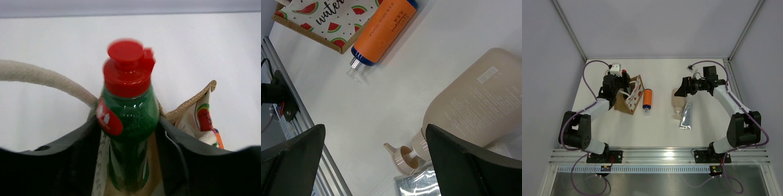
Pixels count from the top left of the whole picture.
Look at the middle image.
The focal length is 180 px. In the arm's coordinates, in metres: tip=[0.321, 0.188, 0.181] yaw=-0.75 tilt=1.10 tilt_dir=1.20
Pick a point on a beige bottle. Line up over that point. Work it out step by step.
Beige bottle: pixel (471, 103)
Going straight down, the gripper lands at: (439, 126)
Offset right in the image ≈ 0.057 m
Offset up in the image ≈ 0.027 m
Image right, in the arm's axes = (cos(yaw), sin(yaw)) = (cos(-0.75), sin(-0.75)) = (0.732, -0.682)
Image up, in the arm's axes = (-sin(yaw), cos(yaw)) = (0.682, 0.732)
Move = offset right * image right + offset up * image up = 0.057 * (0.732, -0.682) + 0.027 * (0.682, 0.732) = (0.060, -0.019) m
Goal = tip + move = (0.321, 0.188) + (0.060, -0.019) = (0.381, 0.169) m
Distance to move = sqrt(0.060^2 + (-0.019)^2) = 0.063 m
Lined up before moving (within 0.02 m)? 0.063 >= 0.02, so no
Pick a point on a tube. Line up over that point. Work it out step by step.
Tube: pixel (421, 195)
Going straight down, the gripper lands at: (439, 126)
Offset right in the image ≈ -0.025 m
Offset up in the image ≈ -0.105 m
Image right, in the arm's axes = (cos(yaw), sin(yaw)) = (cos(-0.75), sin(-0.75)) = (0.732, -0.682)
Image up, in the arm's axes = (-sin(yaw), cos(yaw)) = (0.682, 0.732)
Move = offset right * image right + offset up * image up = -0.025 * (0.732, -0.682) + (-0.105) * (0.682, 0.732) = (-0.090, -0.060) m
Goal = tip + move = (0.321, 0.188) + (-0.090, -0.060) = (0.231, 0.128) m
Distance to move = sqrt((-0.090)^2 + (-0.060)^2) = 0.108 m
Lined up before moving (within 0.02 m)? 0.108 >= 0.02, so no
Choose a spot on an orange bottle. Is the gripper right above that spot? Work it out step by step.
Orange bottle: pixel (384, 27)
Going straight down, the gripper lands at: (439, 126)
Offset right in the image ≈ -0.070 m
Offset up in the image ≈ 0.167 m
Image right, in the arm's axes = (cos(yaw), sin(yaw)) = (cos(-0.75), sin(-0.75)) = (0.732, -0.682)
Image up, in the arm's axes = (-sin(yaw), cos(yaw)) = (0.682, 0.732)
Move = offset right * image right + offset up * image up = -0.070 * (0.732, -0.682) + 0.167 * (0.682, 0.732) = (0.063, 0.170) m
Goal = tip + move = (0.321, 0.188) + (0.063, 0.170) = (0.384, 0.358) m
Distance to move = sqrt(0.063^2 + 0.170^2) = 0.181 m
Lined up (within 0.02 m)? 0.181 >= 0.02, so no
